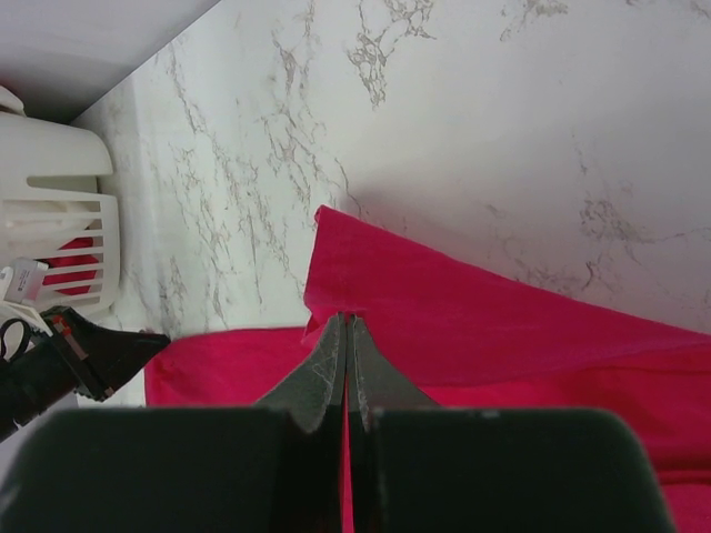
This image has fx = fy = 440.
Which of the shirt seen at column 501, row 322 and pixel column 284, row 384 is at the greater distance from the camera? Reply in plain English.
Comparing pixel column 284, row 384 and the shirt seen at column 501, row 322, the more distant object is the shirt seen at column 501, row 322.
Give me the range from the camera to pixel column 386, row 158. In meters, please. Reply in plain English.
Measured from the camera, pixel column 386, row 158 is 0.284 meters away.
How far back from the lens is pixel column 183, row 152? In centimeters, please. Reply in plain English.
Seen from the camera, pixel column 183, row 152 lies at a depth of 44.8 centimeters.
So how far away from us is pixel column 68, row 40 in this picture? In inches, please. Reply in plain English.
Measured from the camera, pixel column 68, row 40 is 17.0 inches away.
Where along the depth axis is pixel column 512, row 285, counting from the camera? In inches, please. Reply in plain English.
From the lens, pixel column 512, row 285 is about 9.1 inches away.
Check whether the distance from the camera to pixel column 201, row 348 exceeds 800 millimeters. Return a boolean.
False
